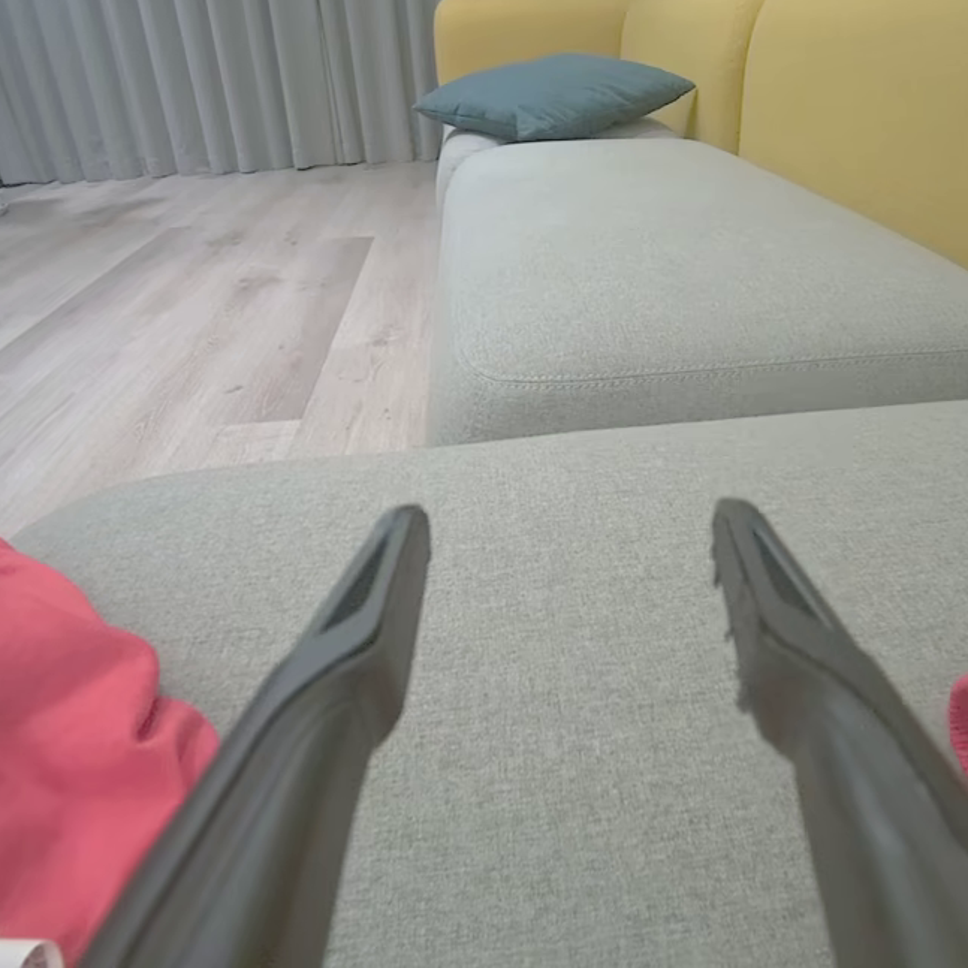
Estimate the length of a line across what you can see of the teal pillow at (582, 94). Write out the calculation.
Physical size ≈ 64.5 cm
Endpoints: (416, 108), (692, 86)
Apparent size = √((692 - 416)² + (108 - 86)²) = 277 px
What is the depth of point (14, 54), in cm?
302.2
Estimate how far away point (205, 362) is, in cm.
145.8
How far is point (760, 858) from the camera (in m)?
0.197
